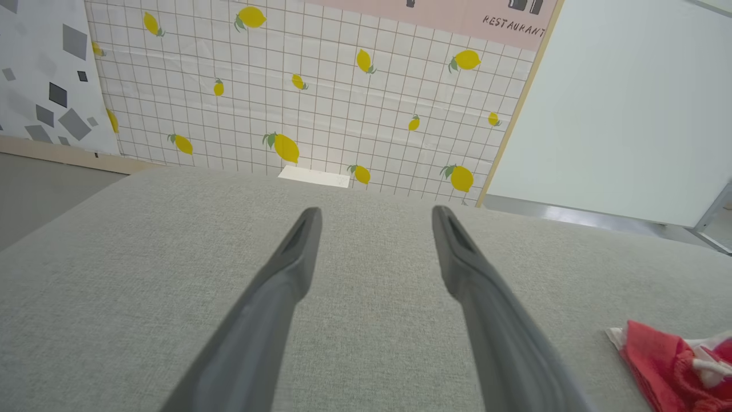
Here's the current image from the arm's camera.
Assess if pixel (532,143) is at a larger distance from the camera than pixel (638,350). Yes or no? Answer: Yes
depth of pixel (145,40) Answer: About 75.3 centimetres
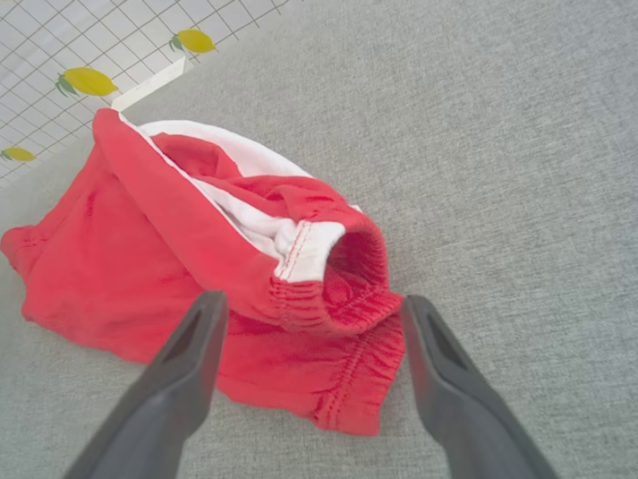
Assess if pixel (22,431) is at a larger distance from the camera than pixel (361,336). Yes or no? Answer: Yes
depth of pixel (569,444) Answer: About 13.3 centimetres
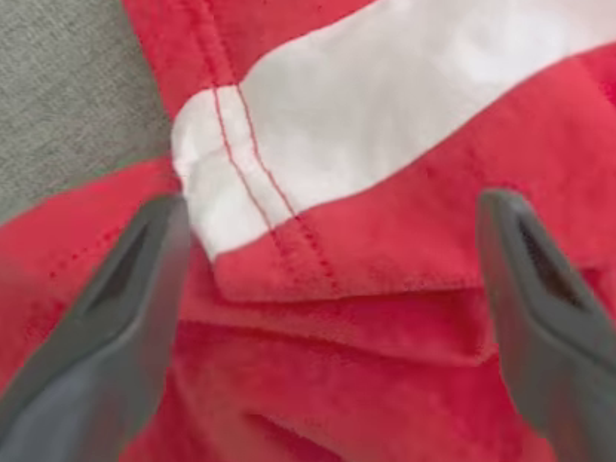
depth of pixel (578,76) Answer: About 12.6 centimetres
